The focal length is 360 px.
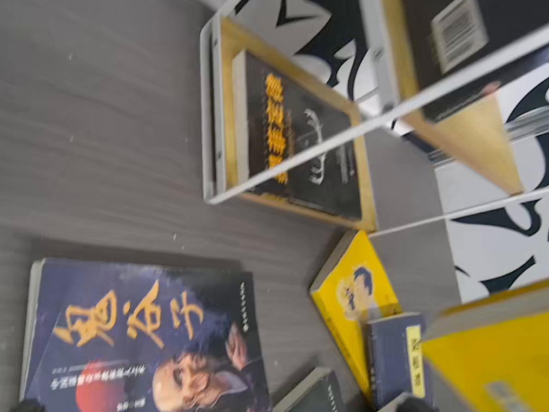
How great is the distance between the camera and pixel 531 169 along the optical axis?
34.19 inches

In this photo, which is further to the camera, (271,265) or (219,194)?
(271,265)

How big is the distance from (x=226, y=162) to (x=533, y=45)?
0.775ft

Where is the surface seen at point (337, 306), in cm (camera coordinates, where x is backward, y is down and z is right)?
(-47.3, 11.8, 7.6)

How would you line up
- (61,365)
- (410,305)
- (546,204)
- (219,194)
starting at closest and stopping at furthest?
(61,365)
(219,194)
(410,305)
(546,204)

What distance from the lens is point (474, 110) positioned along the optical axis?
374mm

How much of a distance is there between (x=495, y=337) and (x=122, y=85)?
0.346 m

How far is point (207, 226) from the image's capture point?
36.7 cm

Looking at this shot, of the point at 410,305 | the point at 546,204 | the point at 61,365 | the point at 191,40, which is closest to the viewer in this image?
the point at 61,365

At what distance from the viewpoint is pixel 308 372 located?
425 millimetres

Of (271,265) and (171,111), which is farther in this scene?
(271,265)

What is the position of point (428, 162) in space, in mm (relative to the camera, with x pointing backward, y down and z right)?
(-921, -93, 349)

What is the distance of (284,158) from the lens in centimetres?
40.5

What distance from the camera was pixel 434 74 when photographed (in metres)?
0.261

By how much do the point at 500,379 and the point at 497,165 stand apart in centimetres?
19.9

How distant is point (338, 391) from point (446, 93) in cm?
31.4

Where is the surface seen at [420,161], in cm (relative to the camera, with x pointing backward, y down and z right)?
(-87.9, -9.3, 31.7)

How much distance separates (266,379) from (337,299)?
0.474 feet

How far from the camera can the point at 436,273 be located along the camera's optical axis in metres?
0.777

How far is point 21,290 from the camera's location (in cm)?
22.7

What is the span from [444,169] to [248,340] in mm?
765

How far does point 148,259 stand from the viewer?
12.12 inches

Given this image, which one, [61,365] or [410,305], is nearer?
[61,365]
